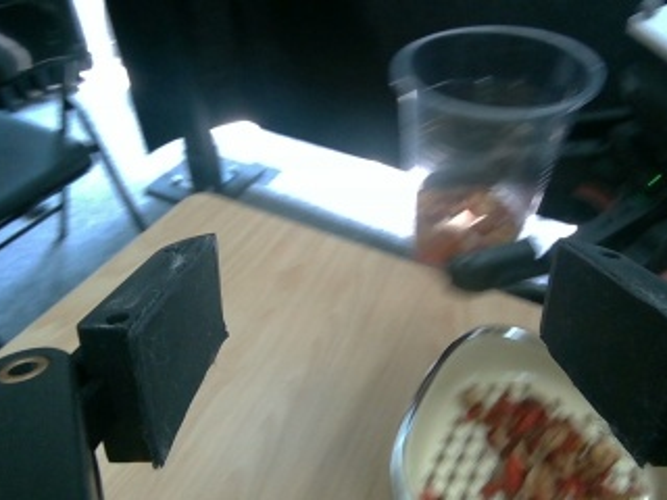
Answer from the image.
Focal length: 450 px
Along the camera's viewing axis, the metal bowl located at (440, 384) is 10.3 in out.
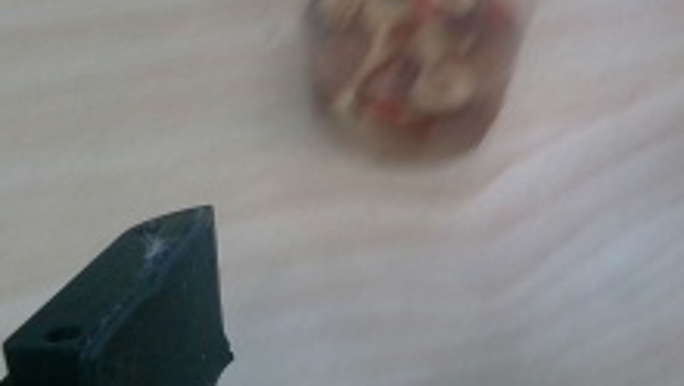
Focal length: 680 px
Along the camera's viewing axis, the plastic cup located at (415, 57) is 6.2 in out.
